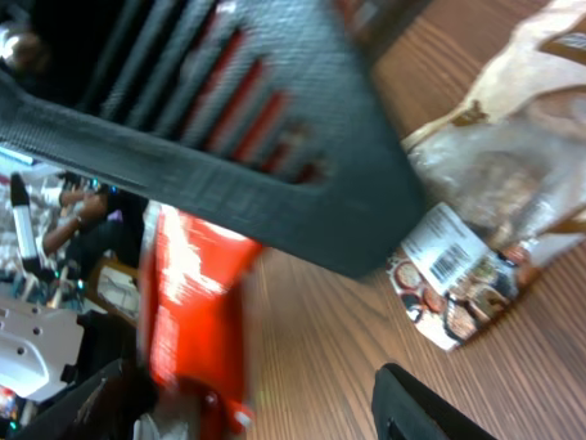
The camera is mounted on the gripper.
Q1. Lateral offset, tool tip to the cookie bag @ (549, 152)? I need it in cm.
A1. 16.0 cm right.

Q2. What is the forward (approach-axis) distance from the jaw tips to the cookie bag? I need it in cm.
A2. 15.6 cm.

